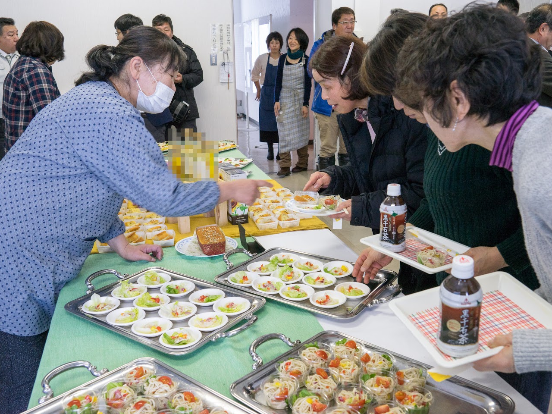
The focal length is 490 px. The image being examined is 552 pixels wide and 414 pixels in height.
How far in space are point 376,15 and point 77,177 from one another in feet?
17.3

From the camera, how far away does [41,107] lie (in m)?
3.21

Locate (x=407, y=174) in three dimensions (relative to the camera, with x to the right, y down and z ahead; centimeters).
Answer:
(52, -13, 192)

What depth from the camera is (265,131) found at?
21.9 ft

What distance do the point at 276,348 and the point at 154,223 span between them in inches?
47.3

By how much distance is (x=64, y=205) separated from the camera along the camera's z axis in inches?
61.0

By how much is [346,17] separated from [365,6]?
968mm

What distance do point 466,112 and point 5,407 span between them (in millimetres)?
1675

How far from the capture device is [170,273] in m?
1.82

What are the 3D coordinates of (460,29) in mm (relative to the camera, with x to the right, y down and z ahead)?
(383, -369, 1006)

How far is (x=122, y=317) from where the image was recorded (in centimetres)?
152

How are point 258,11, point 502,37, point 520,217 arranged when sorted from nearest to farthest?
point 502,37 → point 520,217 → point 258,11

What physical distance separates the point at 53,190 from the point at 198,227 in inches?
31.3

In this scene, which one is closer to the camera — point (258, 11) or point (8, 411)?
point (8, 411)

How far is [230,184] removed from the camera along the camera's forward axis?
5.48 ft

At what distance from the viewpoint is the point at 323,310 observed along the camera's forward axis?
5.05 ft

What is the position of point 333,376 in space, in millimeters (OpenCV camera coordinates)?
(139, 413, 1181)

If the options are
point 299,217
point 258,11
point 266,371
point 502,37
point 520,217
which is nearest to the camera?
point 502,37

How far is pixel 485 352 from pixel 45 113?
1425 millimetres

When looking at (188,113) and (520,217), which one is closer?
(520,217)

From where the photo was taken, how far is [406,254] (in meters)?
1.57

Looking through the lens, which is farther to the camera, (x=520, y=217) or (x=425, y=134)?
(x=425, y=134)

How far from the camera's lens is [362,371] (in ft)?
3.94
